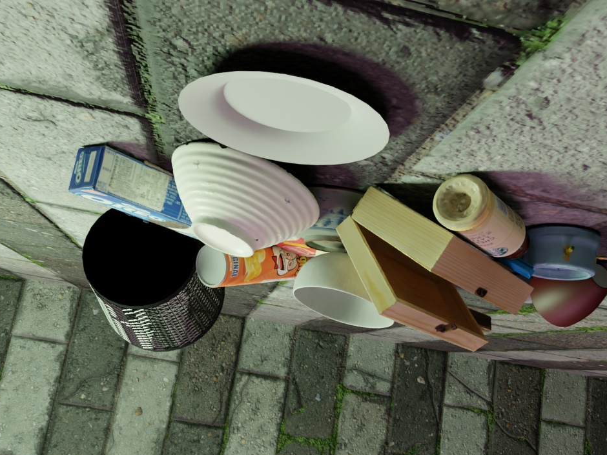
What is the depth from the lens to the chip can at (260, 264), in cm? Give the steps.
Edge pixels: (196, 257), (310, 257)
Physical span across the line of sight ≈ 17.6 cm
Span in pixels = 310 - 196 = 114 px
Focal length ≈ 590 px
Depth = focal length × physical span / span in pixels = 590 × 17.6 / 114 = 91.1 cm
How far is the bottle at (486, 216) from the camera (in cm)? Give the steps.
Edge pixels: (436, 189), (528, 245)
Physical span across the line of sight ≈ 11.4 cm
Span in pixels = √((528 - 436)² + (245 - 189)²) = 108 px
Depth = focal length × physical span / span in pixels = 590 × 11.4 / 108 = 62.3 cm
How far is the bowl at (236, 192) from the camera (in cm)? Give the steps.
Edge pixels: (171, 168), (318, 217)
Physical span across the line of sight ≈ 17.1 cm
Span in pixels = √((318 - 171)² + (217 - 168)²) = 155 px
Depth = focal length × physical span / span in pixels = 590 × 17.1 / 155 = 65.1 cm
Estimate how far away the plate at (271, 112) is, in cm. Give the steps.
Edge pixels: (178, 100), (390, 136)
Physical span across the line of sight ≈ 17.7 cm
Span in pixels = √((390 - 178)² + (136 - 100)²) = 215 px
Depth = focal length × physical span / span in pixels = 590 × 17.7 / 215 = 48.6 cm
